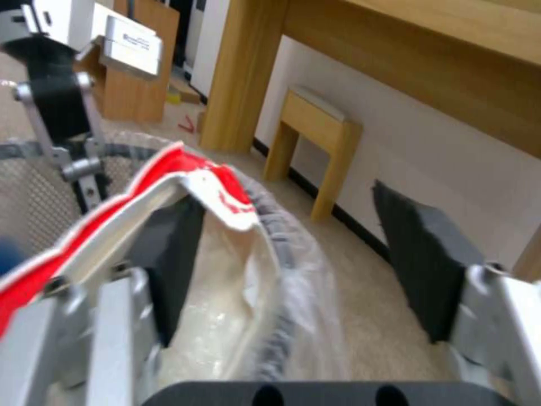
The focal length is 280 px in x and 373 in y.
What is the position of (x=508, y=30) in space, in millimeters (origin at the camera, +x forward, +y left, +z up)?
(724, -626, 342)

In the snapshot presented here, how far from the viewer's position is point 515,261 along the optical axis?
1.110 m

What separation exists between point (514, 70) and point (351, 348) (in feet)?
3.151

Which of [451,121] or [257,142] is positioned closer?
[451,121]

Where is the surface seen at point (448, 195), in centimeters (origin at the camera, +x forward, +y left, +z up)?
(124.5, -80.8, 2.5)

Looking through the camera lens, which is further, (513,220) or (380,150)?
(380,150)

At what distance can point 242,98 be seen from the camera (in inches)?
62.16

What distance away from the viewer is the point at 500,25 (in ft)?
2.407

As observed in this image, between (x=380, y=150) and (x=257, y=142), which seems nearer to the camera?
(x=380, y=150)

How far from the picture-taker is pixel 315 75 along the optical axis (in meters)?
1.642

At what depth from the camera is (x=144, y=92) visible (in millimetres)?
1417

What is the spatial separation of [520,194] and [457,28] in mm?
644

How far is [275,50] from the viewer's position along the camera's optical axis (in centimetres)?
161.5

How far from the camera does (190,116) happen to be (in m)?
1.865

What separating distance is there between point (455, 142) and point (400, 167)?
0.241 m

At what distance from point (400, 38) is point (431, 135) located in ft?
1.193

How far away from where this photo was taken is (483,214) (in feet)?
3.839
